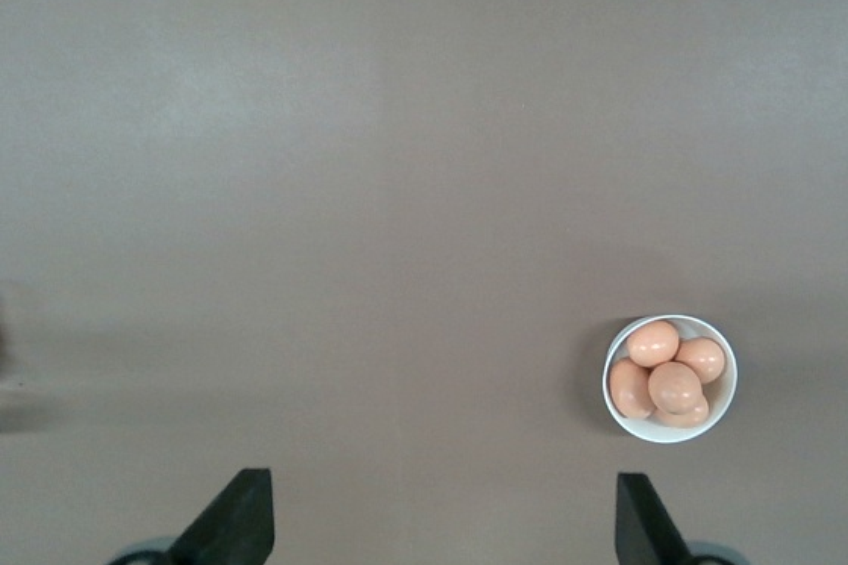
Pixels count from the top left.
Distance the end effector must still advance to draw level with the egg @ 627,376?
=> Moving straight along its axis, the tool tip reaches the level of the egg @ 627,376 after 34.4 cm.
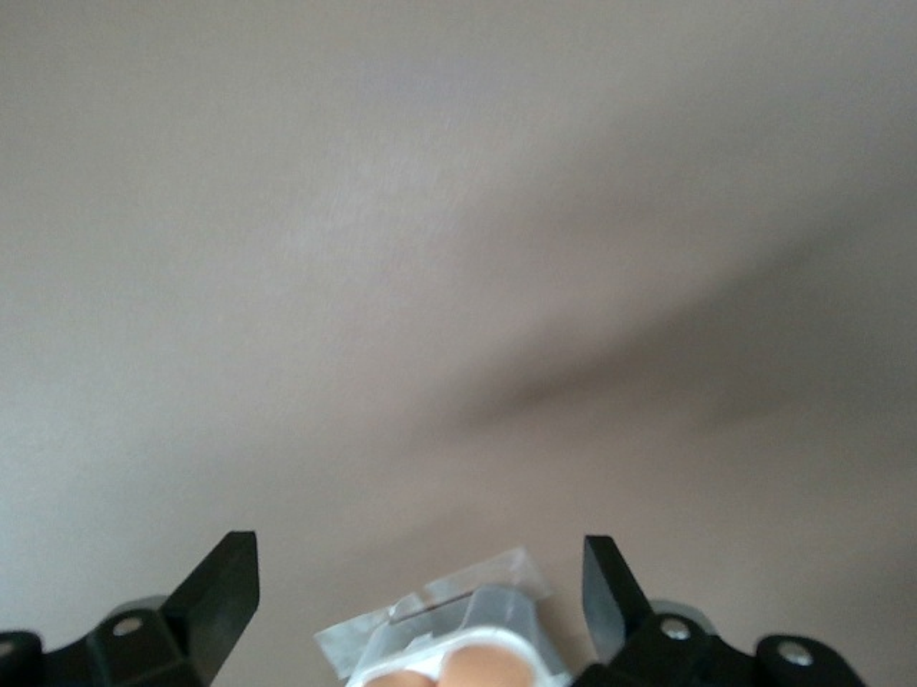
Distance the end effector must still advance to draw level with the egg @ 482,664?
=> Moving straight along its axis, the tool tip reaches the level of the egg @ 482,664 after 7.3 cm.
